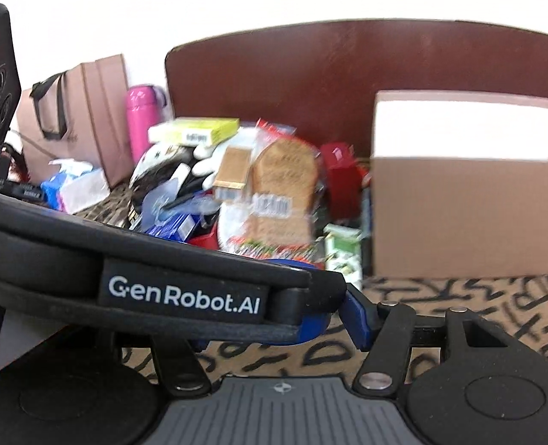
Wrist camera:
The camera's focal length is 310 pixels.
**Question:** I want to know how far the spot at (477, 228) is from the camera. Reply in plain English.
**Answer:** Looking through the camera, the spot at (477, 228) is about 8.5in away.

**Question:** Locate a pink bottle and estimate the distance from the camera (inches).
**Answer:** (139, 122), 21.3in

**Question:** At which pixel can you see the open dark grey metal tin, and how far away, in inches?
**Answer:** This photo doesn't show any open dark grey metal tin.

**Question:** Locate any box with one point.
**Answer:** (483, 213)

